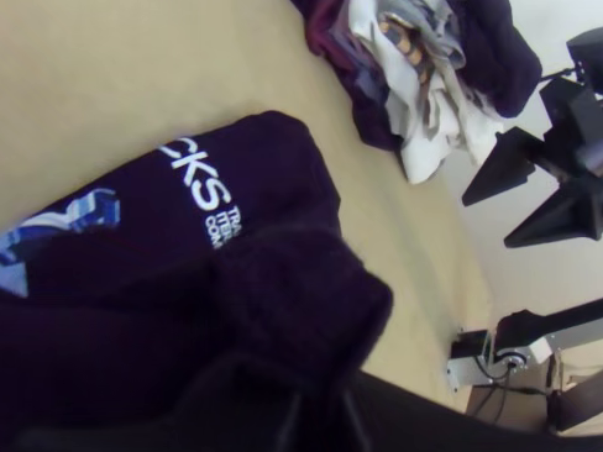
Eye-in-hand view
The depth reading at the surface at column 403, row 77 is 50.3 centimetres.
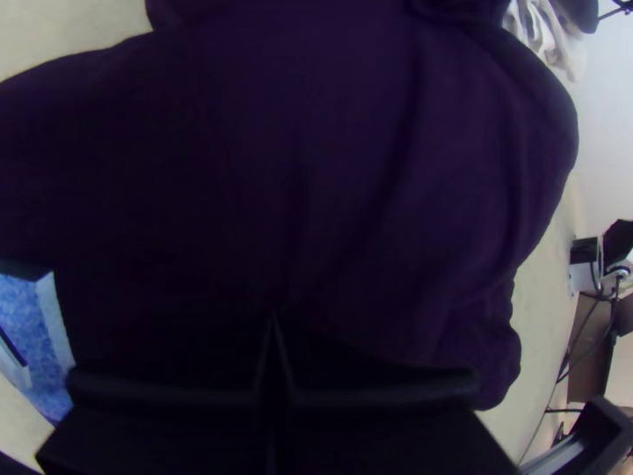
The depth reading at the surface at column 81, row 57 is 8.6 centimetres.
